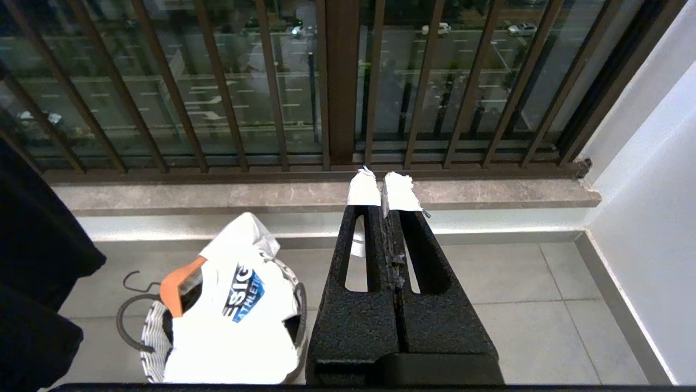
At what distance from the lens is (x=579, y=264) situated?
1.26 meters

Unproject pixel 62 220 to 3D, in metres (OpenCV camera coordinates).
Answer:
(-0.493, 0.046, 0.597)

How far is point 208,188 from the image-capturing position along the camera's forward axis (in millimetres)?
1119

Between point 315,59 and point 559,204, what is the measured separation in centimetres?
87.1

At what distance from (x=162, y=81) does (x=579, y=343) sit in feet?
4.67

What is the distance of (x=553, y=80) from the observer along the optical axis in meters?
0.94

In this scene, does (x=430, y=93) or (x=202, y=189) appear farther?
(x=202, y=189)

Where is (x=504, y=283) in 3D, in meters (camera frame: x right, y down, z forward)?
(0.528, 0.309, 1.212)

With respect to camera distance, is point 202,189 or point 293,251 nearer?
point 202,189

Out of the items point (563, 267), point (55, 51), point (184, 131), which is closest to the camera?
point (55, 51)

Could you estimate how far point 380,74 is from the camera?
0.90 meters

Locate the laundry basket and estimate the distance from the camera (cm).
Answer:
(158, 343), 80.5 cm

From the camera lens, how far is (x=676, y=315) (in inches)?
37.45

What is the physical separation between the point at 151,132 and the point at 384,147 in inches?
27.16

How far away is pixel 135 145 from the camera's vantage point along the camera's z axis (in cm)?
105.3

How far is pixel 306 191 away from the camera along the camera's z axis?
1116 mm

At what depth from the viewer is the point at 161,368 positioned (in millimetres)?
776

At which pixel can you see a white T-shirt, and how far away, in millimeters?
[234,310], 793 millimeters

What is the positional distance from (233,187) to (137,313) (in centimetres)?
52.0
